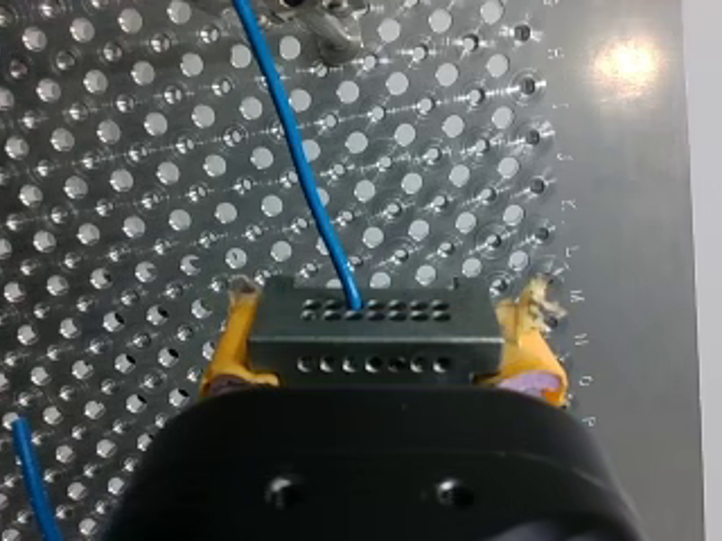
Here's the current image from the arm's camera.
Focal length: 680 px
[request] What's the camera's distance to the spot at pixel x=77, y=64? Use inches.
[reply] about 11.2 in
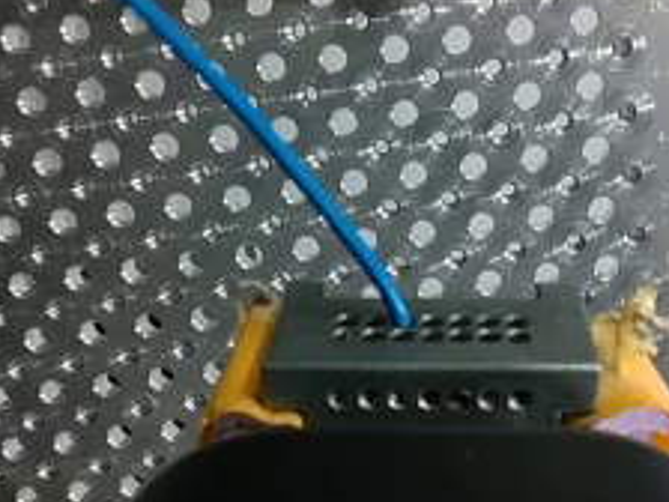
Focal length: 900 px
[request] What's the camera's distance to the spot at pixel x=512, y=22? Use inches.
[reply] about 12.1 in
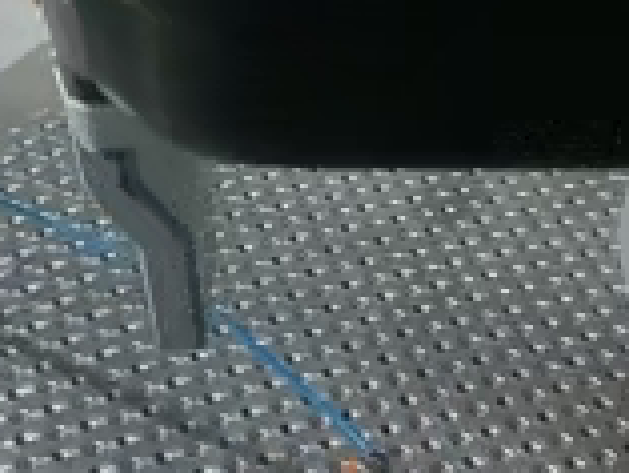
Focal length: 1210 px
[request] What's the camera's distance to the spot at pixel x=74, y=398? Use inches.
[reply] about 21.9 in
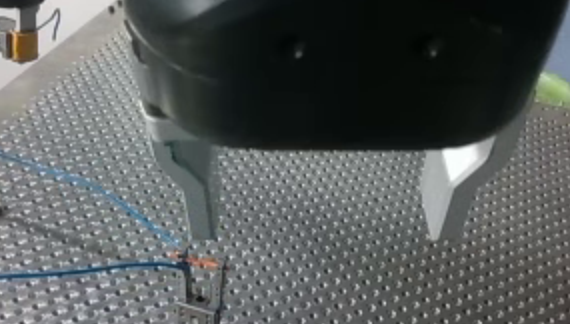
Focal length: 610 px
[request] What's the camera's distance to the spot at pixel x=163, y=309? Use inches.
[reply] about 22.0 in
